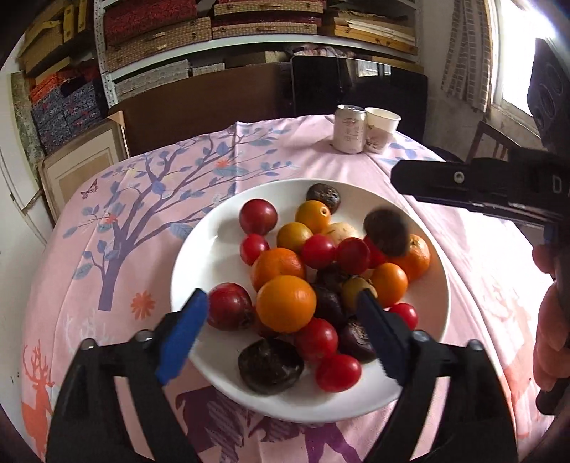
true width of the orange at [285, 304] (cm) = 3.5
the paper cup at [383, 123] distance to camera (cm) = 34.5
